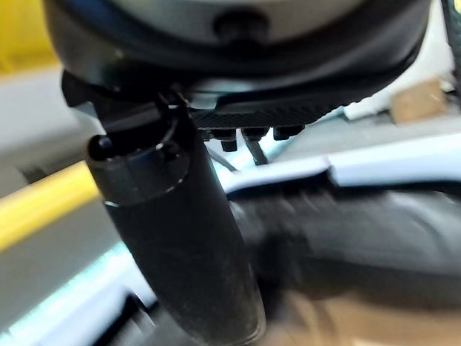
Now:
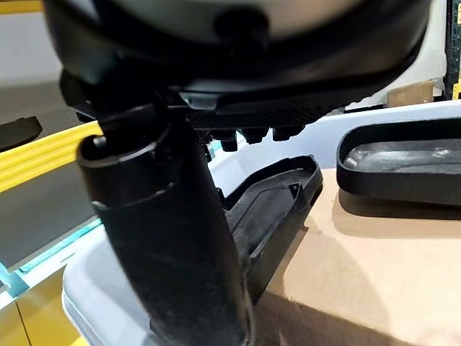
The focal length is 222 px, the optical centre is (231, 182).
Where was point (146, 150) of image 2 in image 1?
moved
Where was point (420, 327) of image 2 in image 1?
out of view
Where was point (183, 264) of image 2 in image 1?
on the gripper
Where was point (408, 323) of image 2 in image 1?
out of view
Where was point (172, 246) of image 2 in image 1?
on the gripper
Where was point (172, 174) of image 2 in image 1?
on the gripper
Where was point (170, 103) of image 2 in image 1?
on the gripper
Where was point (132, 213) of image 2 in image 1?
on the gripper
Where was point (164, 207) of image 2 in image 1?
on the gripper
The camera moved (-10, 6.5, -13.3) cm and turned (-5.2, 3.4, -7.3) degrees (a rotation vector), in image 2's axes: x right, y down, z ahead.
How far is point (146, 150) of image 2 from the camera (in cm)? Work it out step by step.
Same point in image 1: it moved, so can't triangulate
Estimated depth ≈ 6.3 cm
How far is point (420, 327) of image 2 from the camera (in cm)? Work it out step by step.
Same point in image 1: out of view, so can't triangulate
Estimated depth ≈ 13.7 cm
